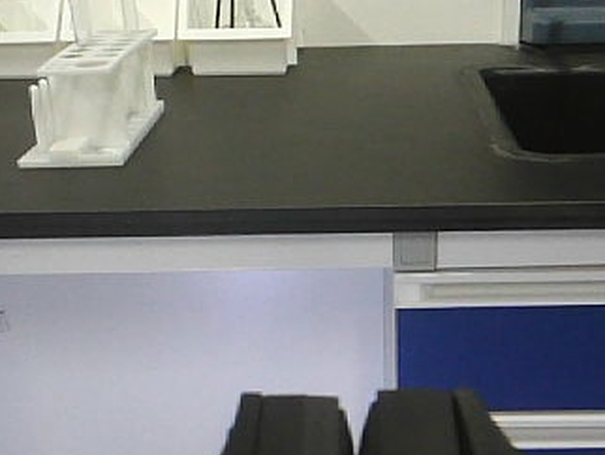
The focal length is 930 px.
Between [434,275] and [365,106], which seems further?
[365,106]

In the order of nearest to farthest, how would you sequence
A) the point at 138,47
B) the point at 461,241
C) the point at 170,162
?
the point at 461,241 → the point at 170,162 → the point at 138,47

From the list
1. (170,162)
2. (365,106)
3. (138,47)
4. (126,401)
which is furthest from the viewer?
(126,401)

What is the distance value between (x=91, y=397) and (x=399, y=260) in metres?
0.648

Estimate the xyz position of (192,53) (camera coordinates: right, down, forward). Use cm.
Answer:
(-14.8, -23.6, 126.4)

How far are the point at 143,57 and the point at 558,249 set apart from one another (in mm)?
515

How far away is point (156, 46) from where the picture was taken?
126.8 cm

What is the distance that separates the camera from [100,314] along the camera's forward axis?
1.246 metres

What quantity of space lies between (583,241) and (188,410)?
695mm

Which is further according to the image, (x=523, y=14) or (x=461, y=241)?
(x=523, y=14)

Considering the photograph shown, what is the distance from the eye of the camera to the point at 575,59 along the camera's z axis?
50.08 inches

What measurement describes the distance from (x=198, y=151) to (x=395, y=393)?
0.828 m

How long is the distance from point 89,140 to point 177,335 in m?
0.401

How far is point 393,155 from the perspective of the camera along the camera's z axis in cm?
89.7

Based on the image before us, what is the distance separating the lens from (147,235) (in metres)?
0.784

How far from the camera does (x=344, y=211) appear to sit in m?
0.766

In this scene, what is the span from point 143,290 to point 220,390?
175mm

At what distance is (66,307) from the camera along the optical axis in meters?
1.245

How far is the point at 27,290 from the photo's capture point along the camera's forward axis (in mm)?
1249

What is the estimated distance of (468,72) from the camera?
1219 millimetres

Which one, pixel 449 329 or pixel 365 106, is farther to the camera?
pixel 365 106

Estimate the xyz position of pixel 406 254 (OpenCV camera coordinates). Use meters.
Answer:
(0.090, 0.024, 0.795)

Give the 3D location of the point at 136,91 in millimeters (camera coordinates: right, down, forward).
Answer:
(-180, -149, 1021)
